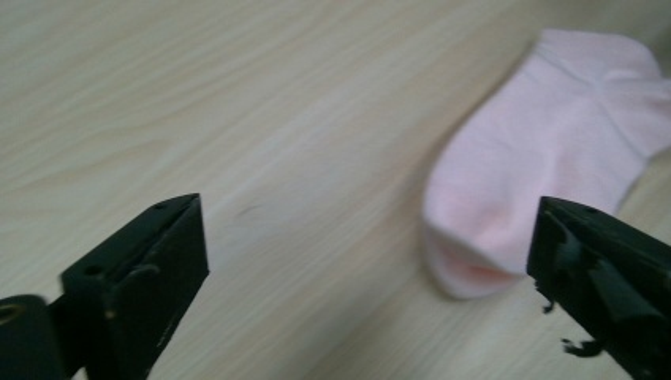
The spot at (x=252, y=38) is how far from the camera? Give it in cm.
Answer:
21.2 cm, roughly.
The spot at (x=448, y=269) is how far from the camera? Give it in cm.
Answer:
15.2 cm, roughly.
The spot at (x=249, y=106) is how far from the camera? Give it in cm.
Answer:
19.0 cm, roughly.
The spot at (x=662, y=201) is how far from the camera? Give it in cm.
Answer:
17.6 cm, roughly.
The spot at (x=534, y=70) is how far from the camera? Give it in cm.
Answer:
20.2 cm, roughly.
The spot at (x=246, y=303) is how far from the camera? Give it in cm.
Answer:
14.7 cm, roughly.
